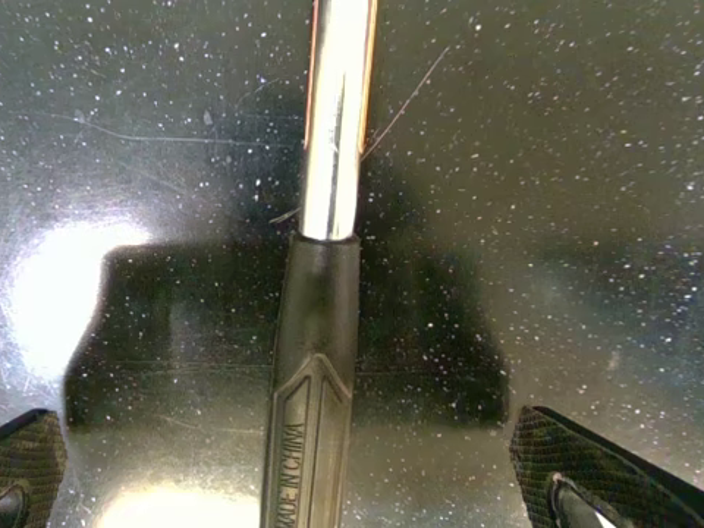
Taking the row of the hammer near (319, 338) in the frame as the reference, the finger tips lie below it.
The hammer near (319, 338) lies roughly 0.024 meters from the fingertips.
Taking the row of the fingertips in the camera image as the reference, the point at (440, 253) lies above it.
